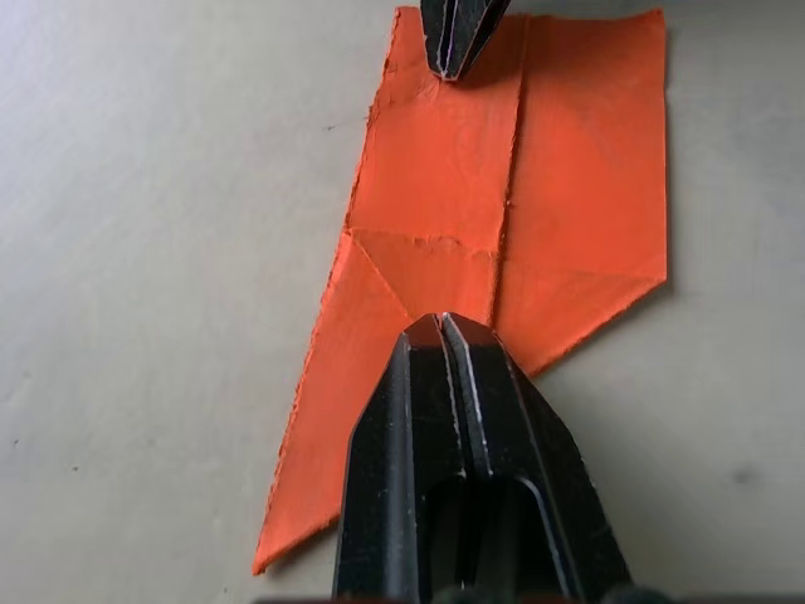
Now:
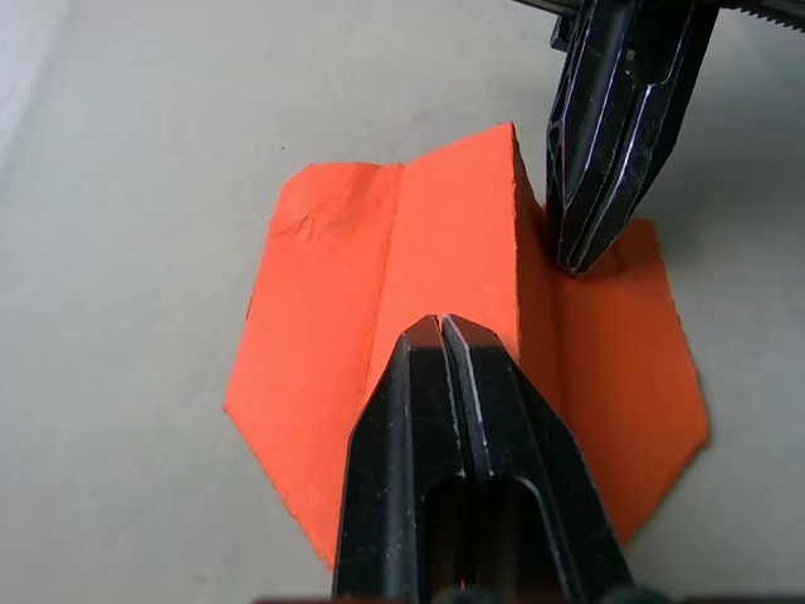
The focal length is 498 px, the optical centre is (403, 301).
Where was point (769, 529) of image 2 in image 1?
[584, 377]
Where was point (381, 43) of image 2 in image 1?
out of view
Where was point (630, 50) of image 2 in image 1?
out of view
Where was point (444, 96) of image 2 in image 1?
out of view
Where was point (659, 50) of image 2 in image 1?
out of view
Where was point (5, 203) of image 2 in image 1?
out of view
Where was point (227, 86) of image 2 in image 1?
out of view
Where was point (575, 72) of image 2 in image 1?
out of view
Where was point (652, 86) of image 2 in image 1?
out of view
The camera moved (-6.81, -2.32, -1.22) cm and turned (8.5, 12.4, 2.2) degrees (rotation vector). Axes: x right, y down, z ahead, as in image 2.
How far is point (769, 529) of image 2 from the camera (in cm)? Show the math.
Match in image 1: (584, 377)
Lens distortion: small
Without the rotation = (584, 377) rotated by (-8.5, -12.4, -2.2) degrees = (477, 444)
Shift in x = 477 - 769 = -292 px
Pixels from centre = 477 - 403 = 74 px
Depth = (focal length · move right - pixels from centre · move ahead) / shift = (498 · (-6.81) - 74 · (-1.22)) / (-292) = (-3391.38 - (-90.28)) / (-292) = -3301.1 / (-292) = 11.3 cm
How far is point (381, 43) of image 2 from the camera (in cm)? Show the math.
Match in image 1: out of view, so can't triangulate
Estimated depth ≈ 19.4 cm
